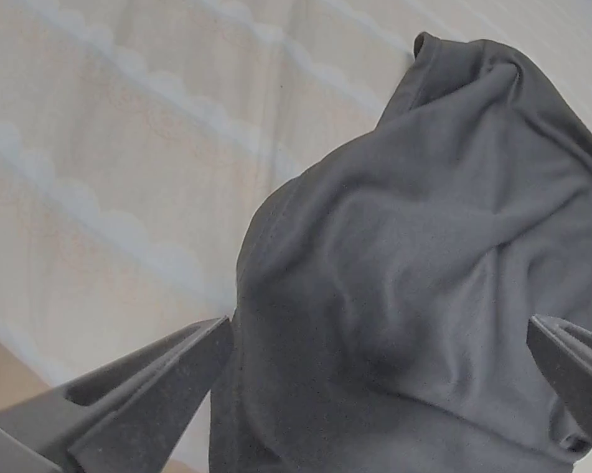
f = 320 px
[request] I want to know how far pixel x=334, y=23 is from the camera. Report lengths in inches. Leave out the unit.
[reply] 8.4
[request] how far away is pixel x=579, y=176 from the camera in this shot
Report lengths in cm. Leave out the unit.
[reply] 24.1
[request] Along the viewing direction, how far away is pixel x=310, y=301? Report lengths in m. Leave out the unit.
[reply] 0.154
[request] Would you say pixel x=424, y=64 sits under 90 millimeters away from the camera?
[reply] no
